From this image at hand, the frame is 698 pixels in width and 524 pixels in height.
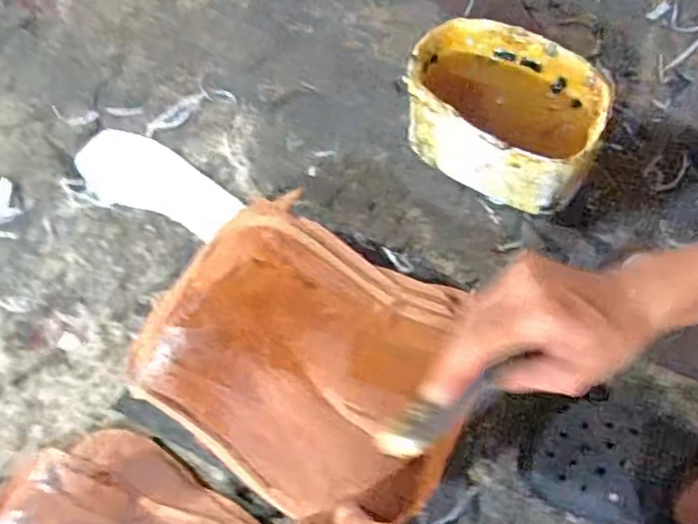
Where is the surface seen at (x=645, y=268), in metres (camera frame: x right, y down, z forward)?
(0.191, 0.004, 0.394)

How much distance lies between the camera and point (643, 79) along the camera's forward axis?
2.362 ft

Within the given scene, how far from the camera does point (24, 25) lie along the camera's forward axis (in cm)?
85.2

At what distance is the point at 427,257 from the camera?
67.9 cm

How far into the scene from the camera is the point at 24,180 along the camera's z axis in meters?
0.765

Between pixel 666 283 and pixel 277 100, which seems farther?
pixel 277 100

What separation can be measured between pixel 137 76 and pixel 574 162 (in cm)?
54.9

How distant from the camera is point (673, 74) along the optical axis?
0.719m

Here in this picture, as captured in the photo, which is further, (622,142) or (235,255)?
(622,142)

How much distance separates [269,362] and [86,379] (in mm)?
265

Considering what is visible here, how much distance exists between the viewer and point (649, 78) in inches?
28.40

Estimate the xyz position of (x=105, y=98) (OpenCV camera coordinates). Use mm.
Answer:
(-296, -200, 804)

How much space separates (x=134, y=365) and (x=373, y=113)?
0.386 m

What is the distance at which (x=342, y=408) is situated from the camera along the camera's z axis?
1.666 feet

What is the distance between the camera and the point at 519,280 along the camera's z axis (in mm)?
393

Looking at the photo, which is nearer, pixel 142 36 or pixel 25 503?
pixel 25 503

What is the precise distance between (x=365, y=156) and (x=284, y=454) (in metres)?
0.362

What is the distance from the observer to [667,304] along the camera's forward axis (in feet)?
1.255

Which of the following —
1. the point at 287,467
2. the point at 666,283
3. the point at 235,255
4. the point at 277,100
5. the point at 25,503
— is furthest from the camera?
the point at 277,100

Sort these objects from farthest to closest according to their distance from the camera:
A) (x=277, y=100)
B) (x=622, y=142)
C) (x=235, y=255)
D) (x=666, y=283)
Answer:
(x=277, y=100) > (x=622, y=142) > (x=235, y=255) > (x=666, y=283)

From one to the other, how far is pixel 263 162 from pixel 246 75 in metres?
0.129

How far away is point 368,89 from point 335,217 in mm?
173

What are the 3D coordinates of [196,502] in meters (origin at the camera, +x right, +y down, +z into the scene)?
(-0.141, 0.225, 0.612)
